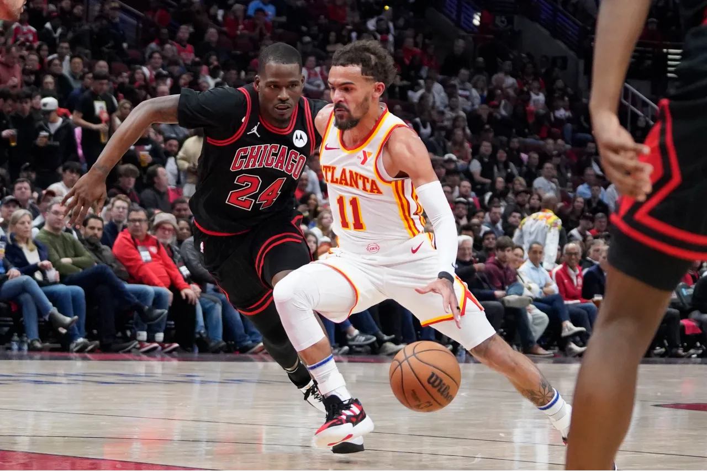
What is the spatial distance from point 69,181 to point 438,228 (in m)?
7.52

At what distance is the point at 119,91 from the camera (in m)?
13.9

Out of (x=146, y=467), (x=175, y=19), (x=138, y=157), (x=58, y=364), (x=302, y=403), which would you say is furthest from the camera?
(x=175, y=19)

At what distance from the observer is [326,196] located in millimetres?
14953

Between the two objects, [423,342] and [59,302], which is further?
[59,302]

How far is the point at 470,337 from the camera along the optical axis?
15.5ft

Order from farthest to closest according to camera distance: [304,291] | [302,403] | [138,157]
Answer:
[138,157]
[302,403]
[304,291]

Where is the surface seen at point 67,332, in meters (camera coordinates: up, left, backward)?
(-1.02, 2.99, -10.41)

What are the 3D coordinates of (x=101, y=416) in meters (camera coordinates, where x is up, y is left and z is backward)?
(-1.01, 1.42, -5.60)

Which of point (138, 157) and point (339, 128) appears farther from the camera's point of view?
point (138, 157)

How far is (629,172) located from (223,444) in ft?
9.78

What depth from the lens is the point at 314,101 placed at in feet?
19.8

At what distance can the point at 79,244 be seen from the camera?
10688 millimetres

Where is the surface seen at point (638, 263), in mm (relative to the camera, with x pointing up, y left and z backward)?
(-65, -657, -2301)

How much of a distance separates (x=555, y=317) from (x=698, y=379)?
359 centimetres

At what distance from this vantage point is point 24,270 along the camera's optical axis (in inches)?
399

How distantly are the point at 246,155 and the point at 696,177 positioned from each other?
371 cm

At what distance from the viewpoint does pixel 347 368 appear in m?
9.89

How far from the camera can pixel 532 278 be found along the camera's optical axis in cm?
1357

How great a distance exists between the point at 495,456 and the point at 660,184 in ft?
7.87

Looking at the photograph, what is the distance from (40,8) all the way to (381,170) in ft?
38.1

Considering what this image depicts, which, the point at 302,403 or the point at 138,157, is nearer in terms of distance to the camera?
the point at 302,403

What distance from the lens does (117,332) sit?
11.3 metres
